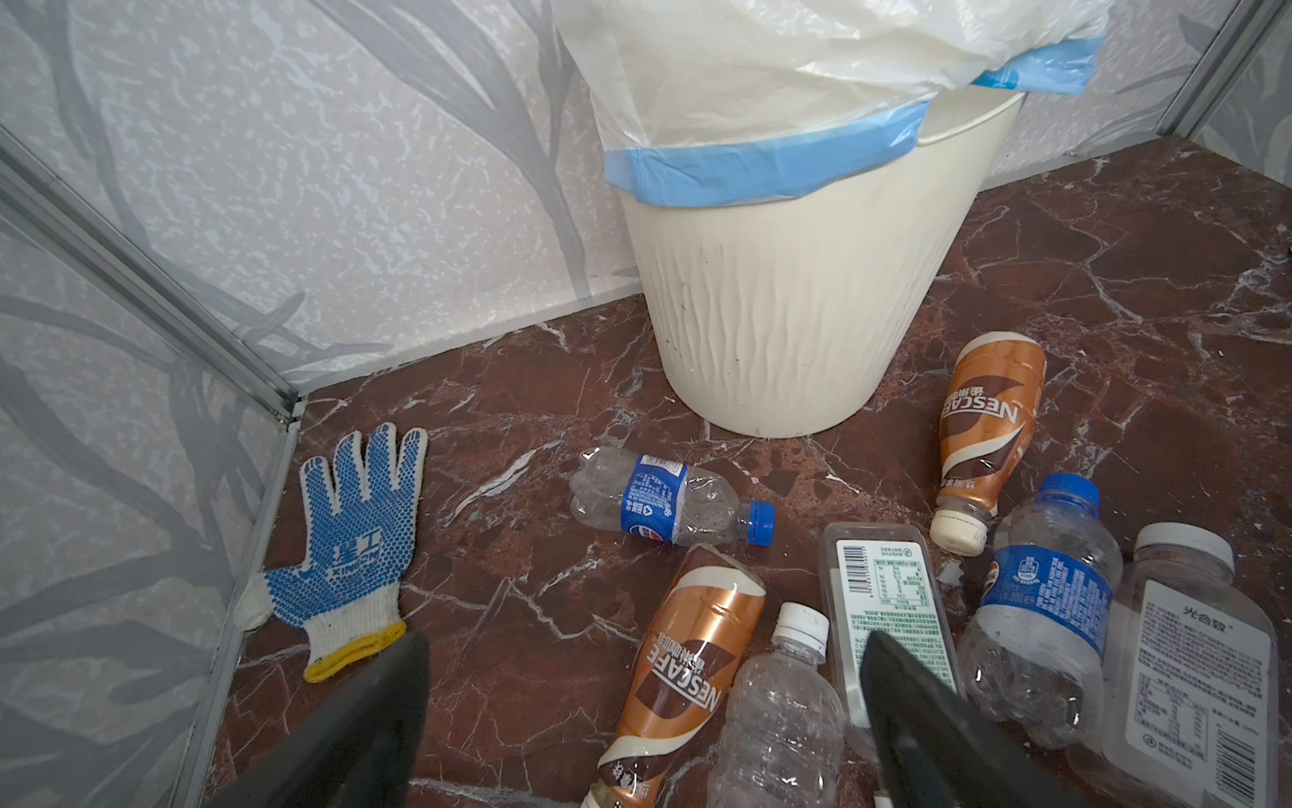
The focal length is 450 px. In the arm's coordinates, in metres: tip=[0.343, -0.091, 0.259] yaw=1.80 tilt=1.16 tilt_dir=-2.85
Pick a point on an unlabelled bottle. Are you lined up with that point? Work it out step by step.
Unlabelled bottle: at (782, 733)
Going straight down, the gripper lands at: (695, 758)
Offset right in the picture ≈ 0.050 m
Offset up in the picture ≈ 0.006 m
Picture right, in the arm's axes = (cos(yaw), sin(yaw)) = (cos(1.80), sin(1.80)) = (-0.227, 0.974)
Picture up, in the arm's axes = (-sin(yaw), cos(yaw)) = (-0.974, -0.227)
Move = offset right × picture right + offset up × picture up = 0.050 × (-0.227, 0.974) + 0.006 × (-0.974, -0.227) = (-0.017, 0.047) m
New position = tip + move = (0.343, -0.091) + (-0.017, 0.047) = (0.326, -0.044) m
Distance to move = √((-0.017)² + 0.047²) = 0.050 m
Lined up (within 0.02 m)? 0.050 ≥ 0.02, so no
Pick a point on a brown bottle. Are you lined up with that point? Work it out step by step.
Brown bottle: at (706, 618)
Going straight down, the gripper lands at: (695, 758)
Offset right in the picture ≈ 0.015 m
Offset up in the picture ≈ 0.058 m
Picture right, in the arm's axes = (cos(yaw), sin(yaw)) = (cos(1.80), sin(1.80)) = (-0.227, 0.974)
Picture up, in the arm's axes = (-sin(yaw), cos(yaw)) = (-0.974, -0.227)
Move = offset right × picture right + offset up × picture up = 0.015 × (-0.227, 0.974) + 0.058 × (-0.974, -0.227) = (-0.060, 0.001) m
New position = tip + move = (0.343, -0.091) + (-0.060, 0.001) = (0.283, -0.090) m
Distance to move = √((-0.060)² + 0.001²) = 0.060 m
Lined up (within 0.02 m)? 0.060 ≥ 0.02, so no
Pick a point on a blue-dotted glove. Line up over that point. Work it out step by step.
Blue-dotted glove: at (334, 596)
Going straight down, the gripper lands at: (695, 758)
Offset right in the picture ≈ -0.287 m
Offset up in the picture ≈ 0.104 m
Picture right, in the arm's axes = (cos(yaw), sin(yaw)) = (cos(1.80), sin(1.80)) = (-0.227, 0.974)
Picture up, in the arm's axes = (-sin(yaw), cos(yaw)) = (-0.974, -0.227)
Move = offset right × picture right + offset up × picture up = -0.287 × (-0.227, 0.974) + 0.104 × (-0.974, -0.227) = (-0.036, -0.303) m
New position = tip + move = (0.343, -0.091) + (-0.036, -0.303) = (0.307, -0.394) m
Distance to move = √((-0.036)² + (-0.303)²) = 0.305 m
Lined up to begin with (within 0.02 m)? 0.305 ≥ 0.02, so no
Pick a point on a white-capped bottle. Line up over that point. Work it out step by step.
White-capped bottle: at (1181, 745)
Going straight down, the gripper lands at: (695, 758)
Offset right in the picture ≈ 0.247 m
Offset up in the picture ≈ -0.001 m
Picture right, in the arm's axes = (cos(yaw), sin(yaw)) = (cos(1.80), sin(1.80)) = (-0.227, 0.974)
Picture up, in the arm's axes = (-sin(yaw), cos(yaw)) = (-0.974, -0.227)
Move = offset right × picture right + offset up × picture up = 0.247 × (-0.227, 0.974) + (-0.001) × (-0.974, -0.227) = (-0.055, 0.241) m
New position = tip + move = (0.343, -0.091) + (-0.055, 0.241) = (0.288, 0.150) m
Distance to move = √((-0.055)² + 0.241²) = 0.247 m
Lined up to begin with (within 0.02 m)? 0.247 ≥ 0.02, so no
